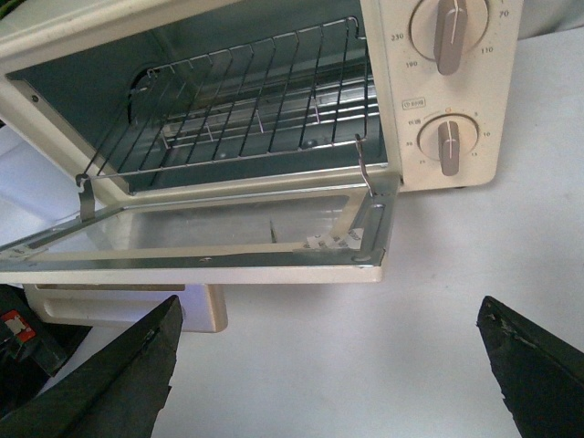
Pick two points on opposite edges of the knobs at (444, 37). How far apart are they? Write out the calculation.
Actual size ≈ 3.3 cm
Opposite edges: (411, 37), (481, 37)
Size in pixels = 481 - 411 = 70 px
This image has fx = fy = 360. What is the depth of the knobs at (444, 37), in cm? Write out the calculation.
Depth = focal length × actual size / size in pixels = 360 × 3.3 / 70 = 17.0 cm
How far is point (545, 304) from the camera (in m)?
0.230
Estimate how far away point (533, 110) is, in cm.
32.4
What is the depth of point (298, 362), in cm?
25.6
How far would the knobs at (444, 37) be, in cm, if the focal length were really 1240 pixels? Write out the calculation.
Depth = focal length × actual size / size in pixels = 1240 × 3.3 / 70 = 58.5 cm
